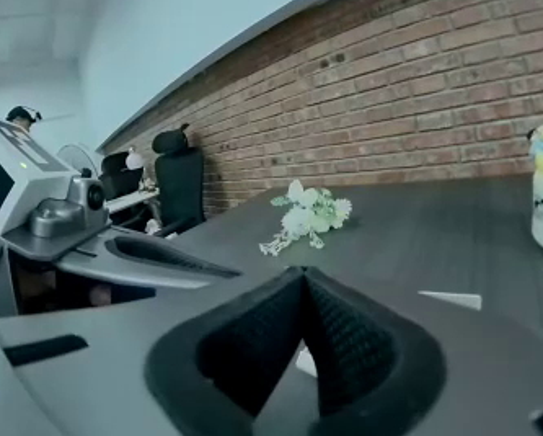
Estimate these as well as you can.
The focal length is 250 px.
Looking through the camera, the spot at pixel column 75, row 200 is about 150 mm away.
In this image, the depth of the spot at pixel column 155, row 59 is roughly 1321 mm.
Measured from the camera, the spot at pixel column 211, row 152 is 1490 mm away.
The distance from the camera to the spot at pixel column 176, row 252 is 182 mm.
The spot at pixel column 251, row 97 sits 1076 mm from the camera.
Of the pair the spot at pixel column 514, row 234 and the spot at pixel column 326, row 28, the one farther out is the spot at pixel column 326, row 28.
In the real scene, the spot at pixel column 326, row 28 and the spot at pixel column 514, row 234 are separated by 845 mm, point to point.
